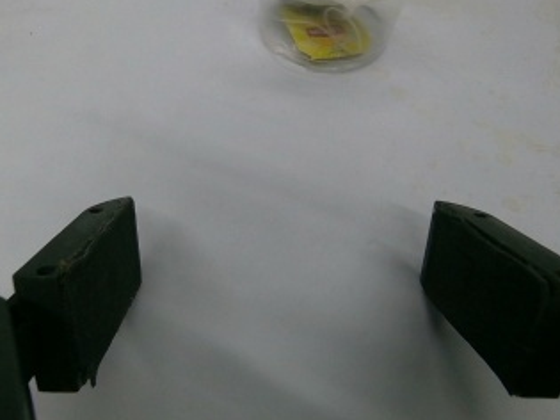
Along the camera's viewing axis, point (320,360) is 0.095 m out.
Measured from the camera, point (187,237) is 0.106 m away.
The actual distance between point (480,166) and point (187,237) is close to 0.093 m.
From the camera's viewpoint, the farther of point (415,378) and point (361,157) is point (361,157).
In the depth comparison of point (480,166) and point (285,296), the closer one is point (285,296).
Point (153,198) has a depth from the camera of 0.111 m.
